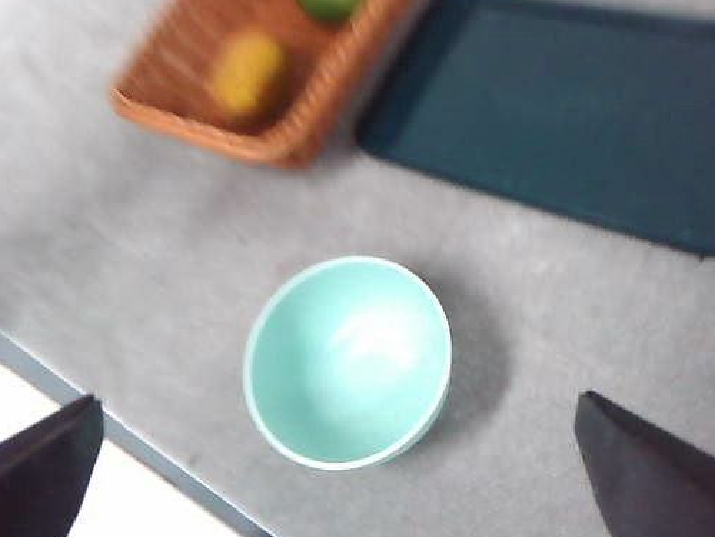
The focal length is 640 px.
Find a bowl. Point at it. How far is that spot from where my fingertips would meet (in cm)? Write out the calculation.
Where the fingertips would meet: at (344, 413), depth ≈ 12.3 cm
Bowl: at (349, 363), depth ≈ 40.5 cm
Ahead = object depth − fingertip depth = 40.5 − 12.3 = 28.2 cm
Right of the fingertips ≈ 0.6 cm
Down from the fingertips ≈ 3.6 cm
Distance = √(ahead² + right² + down²) = √(28.2² + 0.6² + 3.6²) = 28.4 cm
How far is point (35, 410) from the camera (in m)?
0.476
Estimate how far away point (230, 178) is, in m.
0.514
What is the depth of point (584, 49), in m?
0.446
